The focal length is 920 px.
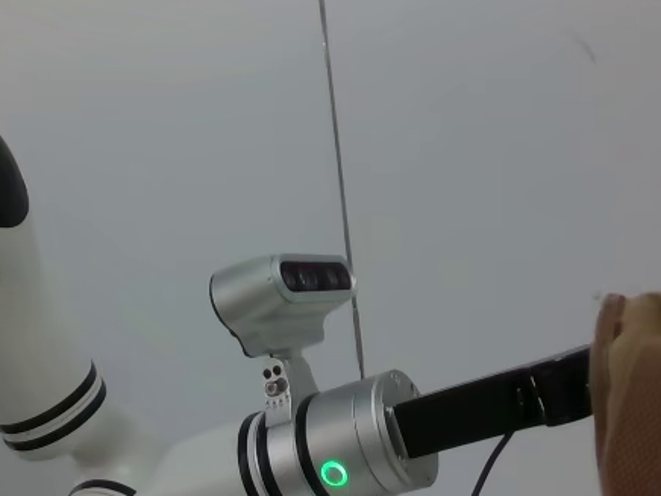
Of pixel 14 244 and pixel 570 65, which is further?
pixel 570 65

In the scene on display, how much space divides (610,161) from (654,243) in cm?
8.3

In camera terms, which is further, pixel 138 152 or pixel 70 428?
pixel 138 152

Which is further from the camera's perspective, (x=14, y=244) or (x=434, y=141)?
(x=434, y=141)

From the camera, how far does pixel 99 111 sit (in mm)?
789

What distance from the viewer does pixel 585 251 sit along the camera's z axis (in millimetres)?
834

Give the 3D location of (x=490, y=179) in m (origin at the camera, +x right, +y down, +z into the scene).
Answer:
(0.142, -0.061, 0.827)

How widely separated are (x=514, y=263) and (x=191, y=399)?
0.31 meters

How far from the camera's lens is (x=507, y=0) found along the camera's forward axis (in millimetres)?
835

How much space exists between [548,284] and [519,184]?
9.3cm

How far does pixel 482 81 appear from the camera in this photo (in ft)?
2.72

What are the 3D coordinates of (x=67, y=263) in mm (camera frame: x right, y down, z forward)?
(-226, 13, 781)

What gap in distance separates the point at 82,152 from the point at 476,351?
1.268ft

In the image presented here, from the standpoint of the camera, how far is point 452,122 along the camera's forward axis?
825mm

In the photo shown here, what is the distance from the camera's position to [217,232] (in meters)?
0.80

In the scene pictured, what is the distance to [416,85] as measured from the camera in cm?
82.3

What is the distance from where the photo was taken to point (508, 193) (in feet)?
2.72

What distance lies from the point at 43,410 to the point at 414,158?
0.44 meters

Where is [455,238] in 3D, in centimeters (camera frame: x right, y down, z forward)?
(11.1, -0.8, 82.2)

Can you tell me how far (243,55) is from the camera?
2.640 feet

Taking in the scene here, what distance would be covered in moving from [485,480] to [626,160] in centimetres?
31.1
